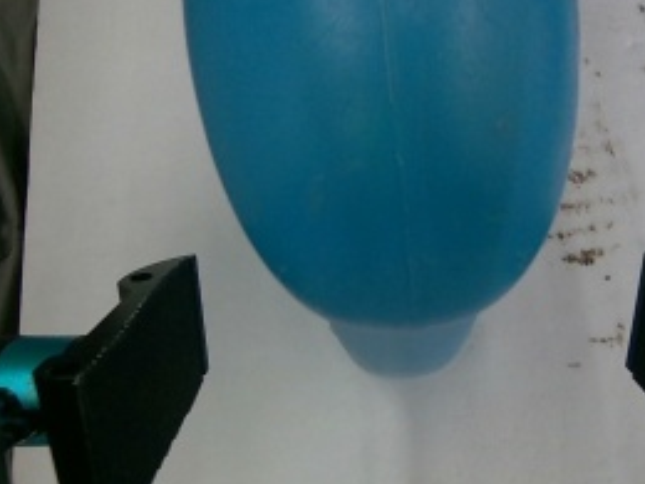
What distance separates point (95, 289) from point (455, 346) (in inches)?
6.07

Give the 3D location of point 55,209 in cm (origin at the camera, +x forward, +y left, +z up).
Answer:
(25.3, 12.1, 1.5)

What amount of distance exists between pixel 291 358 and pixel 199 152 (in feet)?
0.340

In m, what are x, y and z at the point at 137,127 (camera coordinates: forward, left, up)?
(0.260, 0.086, 0.054)

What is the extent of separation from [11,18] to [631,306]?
15.02 inches

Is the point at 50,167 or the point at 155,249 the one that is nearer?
the point at 155,249

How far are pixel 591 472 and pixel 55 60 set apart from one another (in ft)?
0.997

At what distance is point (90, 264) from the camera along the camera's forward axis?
24.3 cm

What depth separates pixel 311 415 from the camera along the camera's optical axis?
21.0 cm

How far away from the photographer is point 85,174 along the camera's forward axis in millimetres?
257

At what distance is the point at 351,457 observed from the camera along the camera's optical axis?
0.203m

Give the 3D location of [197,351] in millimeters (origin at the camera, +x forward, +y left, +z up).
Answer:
(100, 23, -20)

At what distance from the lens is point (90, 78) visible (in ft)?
0.894

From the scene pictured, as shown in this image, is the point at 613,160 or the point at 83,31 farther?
the point at 83,31

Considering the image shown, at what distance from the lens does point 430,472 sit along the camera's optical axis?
19.7cm

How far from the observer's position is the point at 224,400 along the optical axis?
8.52 inches

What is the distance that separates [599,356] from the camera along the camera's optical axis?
200 mm

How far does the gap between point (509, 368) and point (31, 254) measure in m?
0.212

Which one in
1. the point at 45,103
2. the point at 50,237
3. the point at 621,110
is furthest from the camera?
the point at 45,103

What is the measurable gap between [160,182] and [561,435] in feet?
0.651

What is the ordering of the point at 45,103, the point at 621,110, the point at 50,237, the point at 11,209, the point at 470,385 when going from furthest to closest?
the point at 11,209 > the point at 45,103 > the point at 50,237 > the point at 621,110 > the point at 470,385

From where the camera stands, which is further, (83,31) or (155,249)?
(83,31)

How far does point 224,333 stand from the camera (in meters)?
0.224
